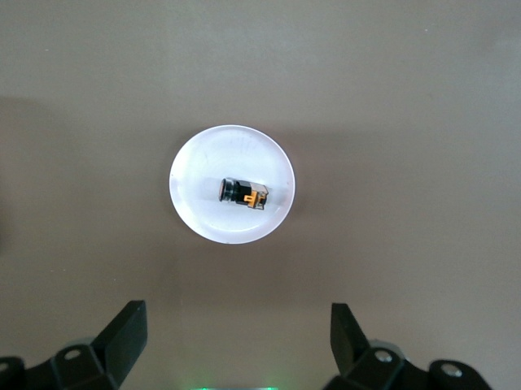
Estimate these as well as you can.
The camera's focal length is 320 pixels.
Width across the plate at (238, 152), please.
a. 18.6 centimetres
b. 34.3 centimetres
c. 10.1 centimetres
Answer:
a
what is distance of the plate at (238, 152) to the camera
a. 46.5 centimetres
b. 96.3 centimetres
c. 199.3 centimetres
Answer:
a
